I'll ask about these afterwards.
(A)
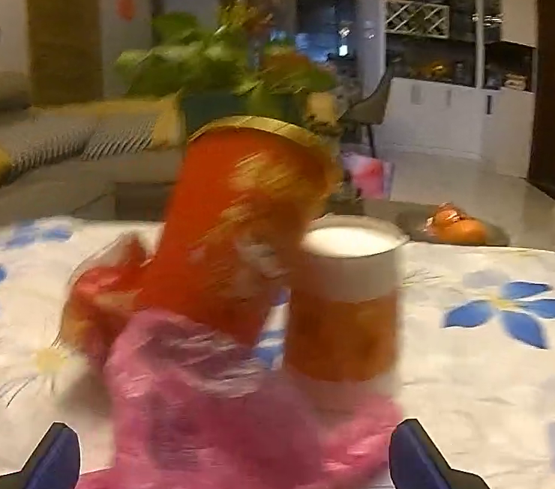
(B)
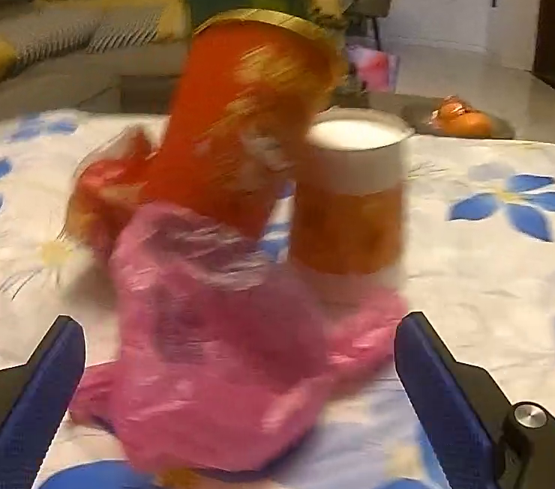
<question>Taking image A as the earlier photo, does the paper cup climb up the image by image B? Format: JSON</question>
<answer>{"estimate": "yes"}</answer>
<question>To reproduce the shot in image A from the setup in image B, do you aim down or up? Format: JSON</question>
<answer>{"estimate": "up"}</answer>
